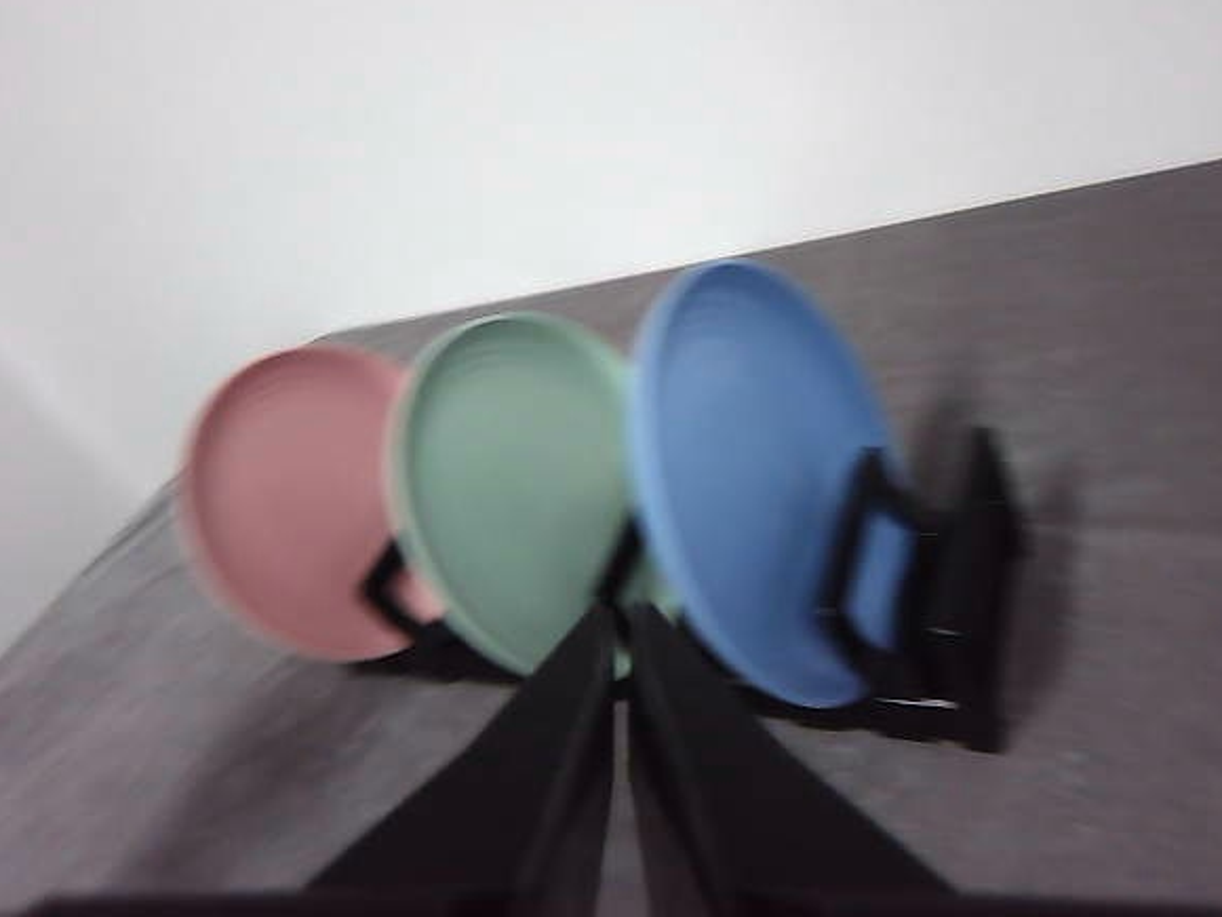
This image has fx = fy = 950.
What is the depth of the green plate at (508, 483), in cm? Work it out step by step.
True span: about 18.5 cm
Edges: (504, 315), (515, 671)
Apparent span = sqrt((515 - 504)^2 + (671 - 315)^2) = 356 px
Depth = focal length * true span / apparent span = 950 * 18.5 / 356 = 49.4 cm
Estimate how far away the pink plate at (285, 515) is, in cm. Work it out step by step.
True span: about 18.3 cm
Edges: (288, 351), (298, 650)
Apparent span = sqrt((298 - 288)^2 + (650 - 351)^2) = 299 px
Depth = focal length * true span / apparent span = 950 * 18.3 / 299 = 58.1 cm
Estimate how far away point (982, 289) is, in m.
0.65
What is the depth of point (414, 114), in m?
0.87
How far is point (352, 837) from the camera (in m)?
0.51
